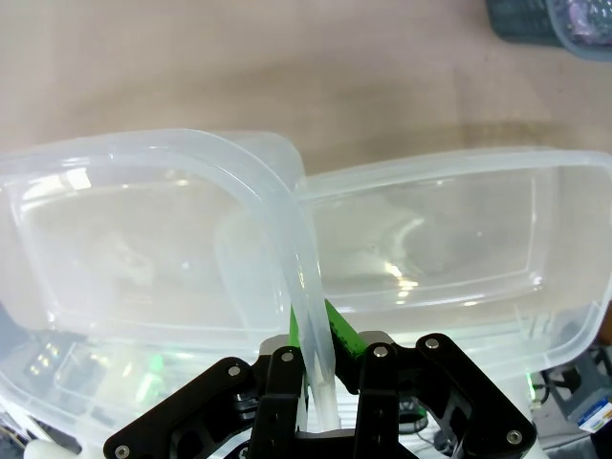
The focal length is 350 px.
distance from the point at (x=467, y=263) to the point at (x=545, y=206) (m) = 0.104
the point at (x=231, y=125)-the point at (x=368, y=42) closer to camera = point at (x=368, y=42)
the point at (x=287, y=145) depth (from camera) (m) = 0.309
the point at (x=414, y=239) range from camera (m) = 0.334
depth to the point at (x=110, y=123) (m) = 0.321
